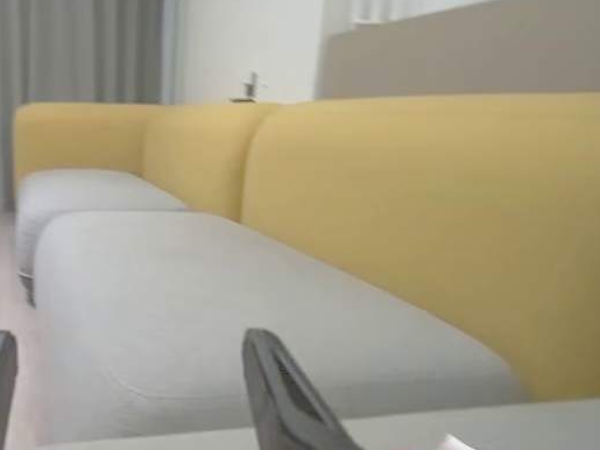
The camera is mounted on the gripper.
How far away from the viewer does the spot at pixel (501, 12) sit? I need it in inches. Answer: Approximately 55.0in.
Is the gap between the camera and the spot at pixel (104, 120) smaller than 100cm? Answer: no
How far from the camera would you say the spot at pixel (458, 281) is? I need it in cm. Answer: Roughly 98.6cm from the viewpoint.
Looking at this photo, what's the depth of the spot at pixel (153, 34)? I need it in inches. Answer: Estimated at 144.5in.
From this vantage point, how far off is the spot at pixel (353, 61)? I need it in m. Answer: It's about 1.878m away.
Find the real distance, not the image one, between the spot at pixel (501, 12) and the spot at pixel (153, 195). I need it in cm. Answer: Straight line: 116.2cm.
